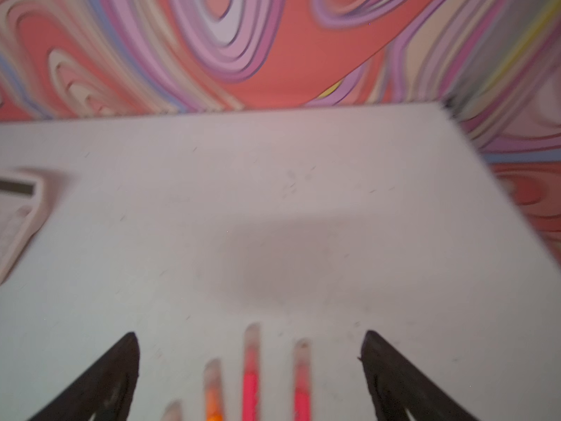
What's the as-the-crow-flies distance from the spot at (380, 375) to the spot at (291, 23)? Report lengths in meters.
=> Roughly 0.456 meters
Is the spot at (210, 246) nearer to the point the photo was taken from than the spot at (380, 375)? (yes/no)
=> No
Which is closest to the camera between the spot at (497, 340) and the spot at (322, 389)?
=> The spot at (322, 389)
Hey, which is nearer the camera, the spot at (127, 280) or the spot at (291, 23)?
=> The spot at (127, 280)
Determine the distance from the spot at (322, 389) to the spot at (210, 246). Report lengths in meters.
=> Roughly 0.190 meters
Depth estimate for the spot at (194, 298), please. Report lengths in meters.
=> Roughly 0.268 meters
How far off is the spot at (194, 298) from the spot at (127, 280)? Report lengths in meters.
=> Roughly 0.089 meters
